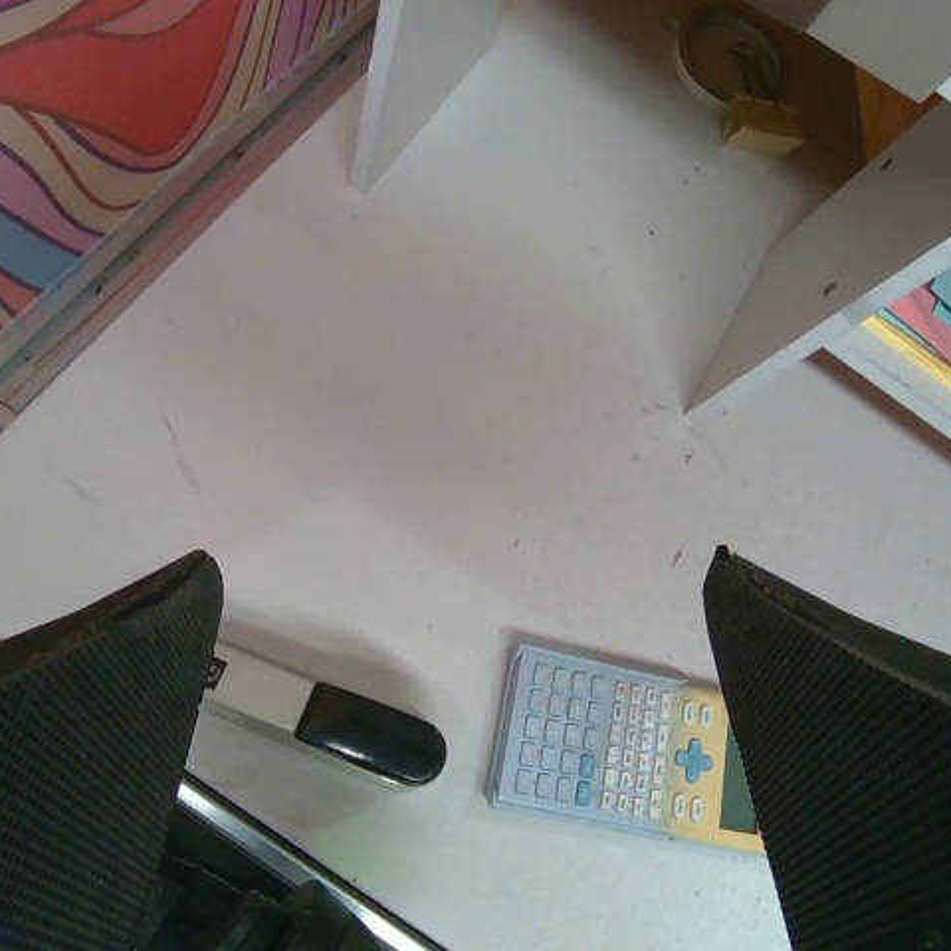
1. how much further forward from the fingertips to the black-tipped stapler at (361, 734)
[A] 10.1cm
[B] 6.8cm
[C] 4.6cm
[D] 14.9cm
[C] 4.6cm
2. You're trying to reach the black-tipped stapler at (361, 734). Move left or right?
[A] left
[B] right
[A] left
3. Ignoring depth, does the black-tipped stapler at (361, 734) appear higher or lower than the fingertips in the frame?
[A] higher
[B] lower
[B] lower
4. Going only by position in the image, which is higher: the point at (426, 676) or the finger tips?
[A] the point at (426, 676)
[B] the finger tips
[B] the finger tips
